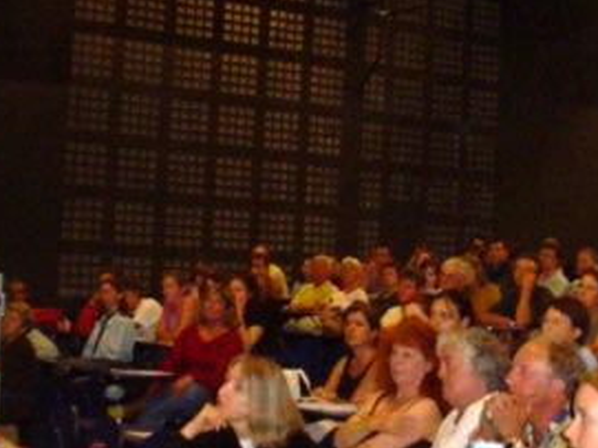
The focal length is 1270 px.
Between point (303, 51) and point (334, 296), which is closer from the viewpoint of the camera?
point (334, 296)

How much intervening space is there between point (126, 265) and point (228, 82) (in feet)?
6.90

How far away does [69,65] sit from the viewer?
12193 mm

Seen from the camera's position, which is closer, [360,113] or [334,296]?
[334,296]

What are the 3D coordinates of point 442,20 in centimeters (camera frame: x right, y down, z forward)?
(160, -227, 1412)

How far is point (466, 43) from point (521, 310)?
192 inches

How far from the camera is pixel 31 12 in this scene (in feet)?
39.5

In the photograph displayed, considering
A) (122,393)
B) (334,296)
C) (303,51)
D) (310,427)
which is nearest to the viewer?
(310,427)

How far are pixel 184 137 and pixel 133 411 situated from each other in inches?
176

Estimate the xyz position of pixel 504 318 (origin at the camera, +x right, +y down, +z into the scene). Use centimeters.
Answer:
(162, 75, 999)

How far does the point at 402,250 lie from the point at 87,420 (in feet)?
18.5

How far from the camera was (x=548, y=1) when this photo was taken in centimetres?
1485

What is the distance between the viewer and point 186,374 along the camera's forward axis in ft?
28.5

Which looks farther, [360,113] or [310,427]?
[360,113]

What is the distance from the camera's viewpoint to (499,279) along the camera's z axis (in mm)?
12051

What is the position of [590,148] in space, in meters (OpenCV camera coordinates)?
(3.48, -0.90, 15.01)

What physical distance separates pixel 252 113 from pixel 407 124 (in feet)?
6.04

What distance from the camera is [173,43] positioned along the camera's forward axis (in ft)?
41.6

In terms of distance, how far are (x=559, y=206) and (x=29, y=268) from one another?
6.18 meters

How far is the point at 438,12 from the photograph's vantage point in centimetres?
1409

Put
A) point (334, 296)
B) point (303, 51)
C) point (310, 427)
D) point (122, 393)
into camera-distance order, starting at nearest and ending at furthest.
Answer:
point (310, 427) → point (122, 393) → point (334, 296) → point (303, 51)

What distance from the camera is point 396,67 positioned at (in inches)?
546

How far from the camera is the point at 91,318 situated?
11732 mm
